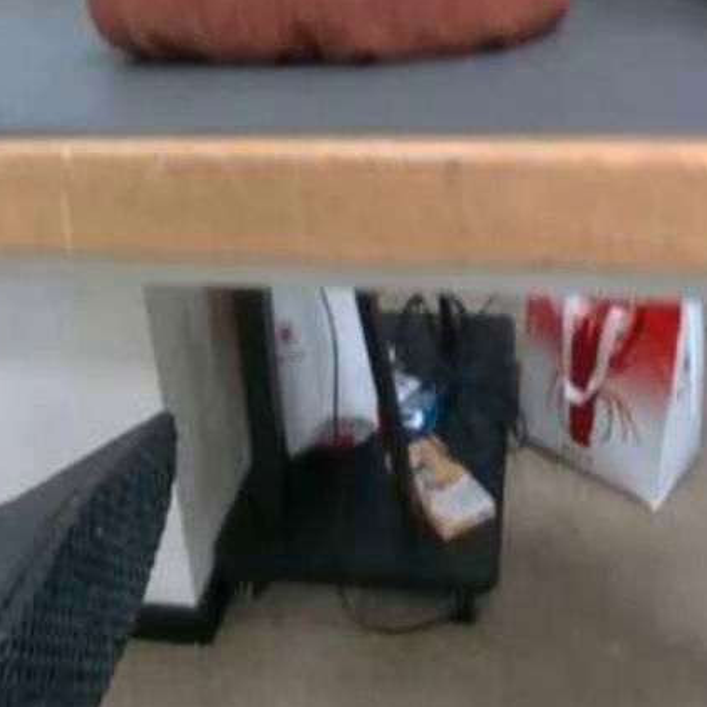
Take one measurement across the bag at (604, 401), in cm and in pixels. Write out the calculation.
True size ≈ 30.1 cm
Endpoints: (522, 398), (701, 405)
Apparent size = √((701 − 522)² + (405 − 398)²) = 179 px
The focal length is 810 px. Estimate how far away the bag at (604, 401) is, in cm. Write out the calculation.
Depth = focal length × true size / apparent size = 810 × 30.1 / 179 = 136.2 cm
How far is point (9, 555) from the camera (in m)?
0.089
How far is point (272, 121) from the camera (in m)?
0.212
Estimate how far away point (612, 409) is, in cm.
132.8
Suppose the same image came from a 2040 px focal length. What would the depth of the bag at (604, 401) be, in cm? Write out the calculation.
Depth = focal length × true size / apparent size = 2040 × 30.1 / 179 = 343.0 cm
